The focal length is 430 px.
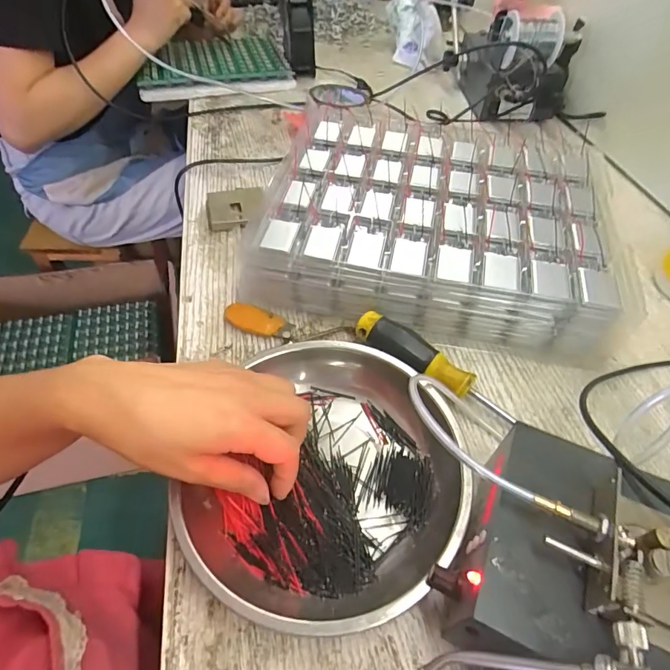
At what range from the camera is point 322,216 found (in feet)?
1.267

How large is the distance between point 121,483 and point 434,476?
878 millimetres

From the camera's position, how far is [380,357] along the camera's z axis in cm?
32.8

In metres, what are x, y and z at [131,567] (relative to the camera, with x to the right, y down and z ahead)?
(-0.178, 0.203, 0.374)

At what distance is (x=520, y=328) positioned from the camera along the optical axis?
13.95 inches

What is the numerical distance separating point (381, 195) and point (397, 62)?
0.507 metres

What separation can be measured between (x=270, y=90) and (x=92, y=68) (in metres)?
0.258

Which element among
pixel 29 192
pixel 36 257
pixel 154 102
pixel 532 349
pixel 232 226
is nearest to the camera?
pixel 532 349

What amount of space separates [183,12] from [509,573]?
77.0cm

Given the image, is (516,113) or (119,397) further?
(516,113)

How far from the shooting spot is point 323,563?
261mm

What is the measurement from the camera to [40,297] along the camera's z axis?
91.4 cm

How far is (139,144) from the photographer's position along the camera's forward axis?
0.814 meters

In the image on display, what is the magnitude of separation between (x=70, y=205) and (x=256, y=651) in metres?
0.770

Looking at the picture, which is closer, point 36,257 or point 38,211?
point 38,211

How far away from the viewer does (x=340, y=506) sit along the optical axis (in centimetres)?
28.0

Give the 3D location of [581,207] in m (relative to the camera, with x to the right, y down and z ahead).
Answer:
(0.228, -0.118, 0.396)

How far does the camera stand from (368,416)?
1.095 feet

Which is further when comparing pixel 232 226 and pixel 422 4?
pixel 422 4

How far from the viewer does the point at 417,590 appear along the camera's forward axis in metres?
0.232

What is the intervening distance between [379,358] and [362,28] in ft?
2.735

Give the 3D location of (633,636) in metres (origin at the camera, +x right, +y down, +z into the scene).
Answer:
(0.087, 0.088, 0.125)

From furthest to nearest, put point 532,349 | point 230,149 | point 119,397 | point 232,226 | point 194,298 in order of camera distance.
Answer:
point 230,149 > point 232,226 > point 194,298 > point 532,349 > point 119,397
